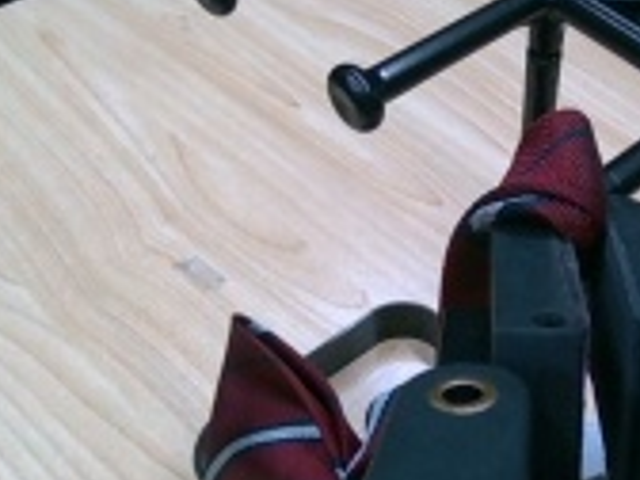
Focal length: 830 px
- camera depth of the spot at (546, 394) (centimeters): 8
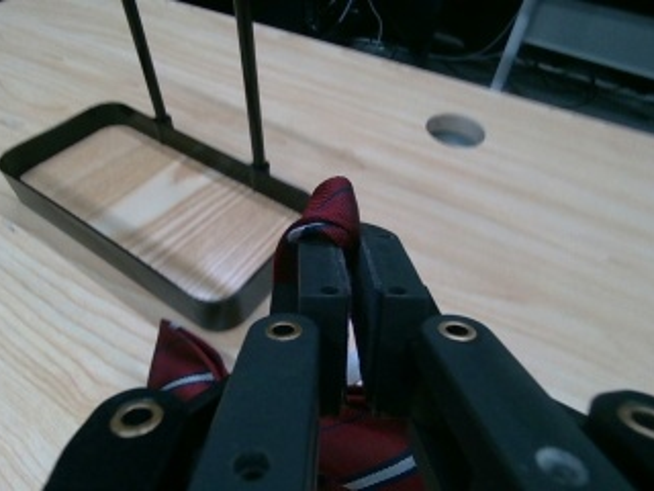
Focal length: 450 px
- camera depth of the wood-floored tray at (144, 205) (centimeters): 28
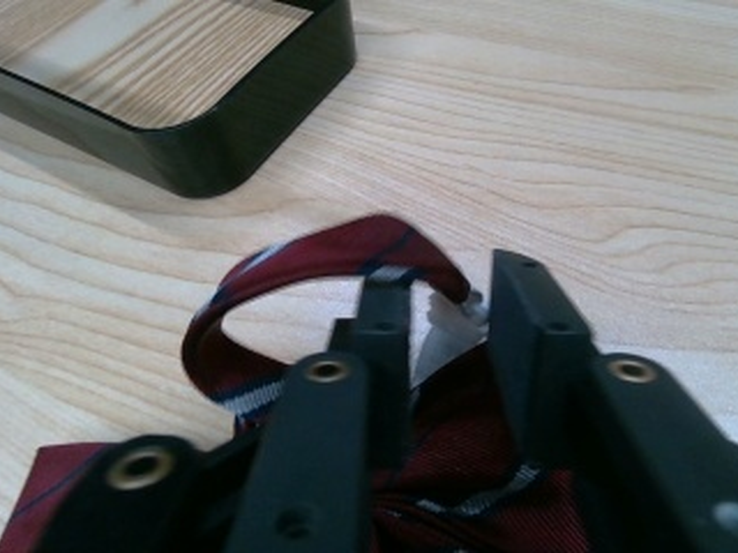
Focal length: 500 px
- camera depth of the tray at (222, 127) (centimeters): 15
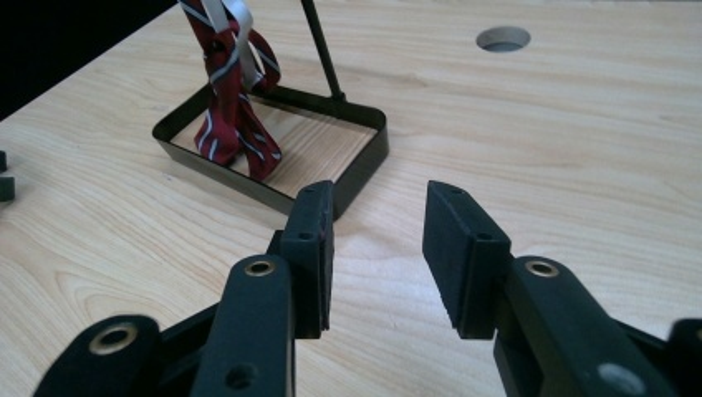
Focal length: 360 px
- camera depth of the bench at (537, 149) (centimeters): 25
